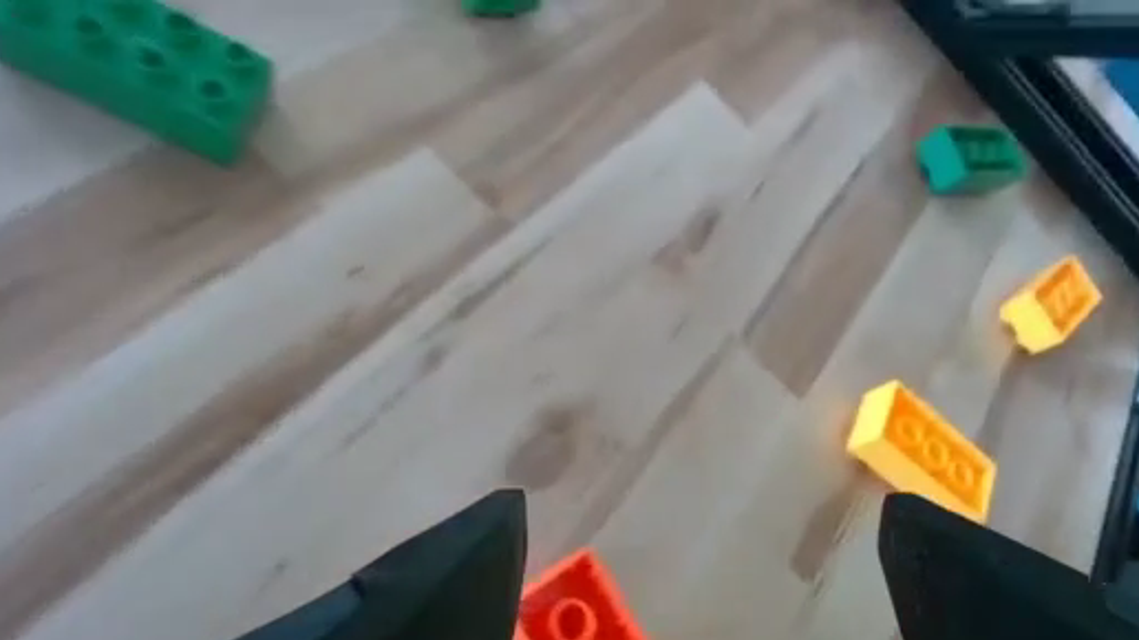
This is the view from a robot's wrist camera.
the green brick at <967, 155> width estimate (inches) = 1.4
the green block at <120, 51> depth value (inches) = 7.9
